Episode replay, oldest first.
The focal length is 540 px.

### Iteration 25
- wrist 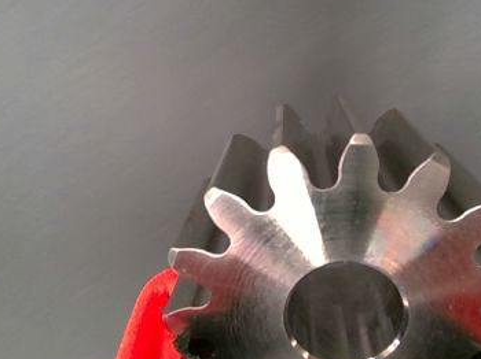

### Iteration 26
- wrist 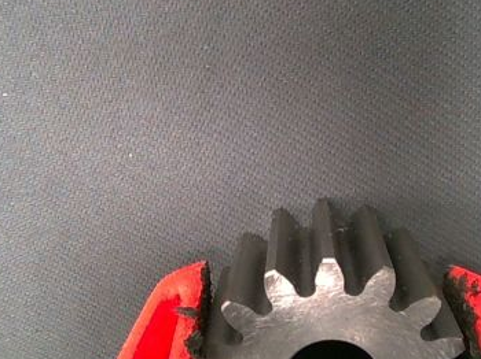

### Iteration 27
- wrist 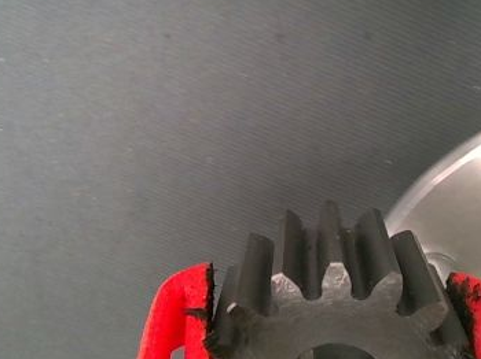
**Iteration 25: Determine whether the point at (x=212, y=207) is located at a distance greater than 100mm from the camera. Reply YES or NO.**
NO

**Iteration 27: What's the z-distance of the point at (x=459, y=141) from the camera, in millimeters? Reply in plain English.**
Close to 132mm.

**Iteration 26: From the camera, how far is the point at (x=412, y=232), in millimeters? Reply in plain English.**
Roughly 101mm from the viewpoint.

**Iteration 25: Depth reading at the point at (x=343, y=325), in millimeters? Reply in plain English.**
Depth: 76mm.

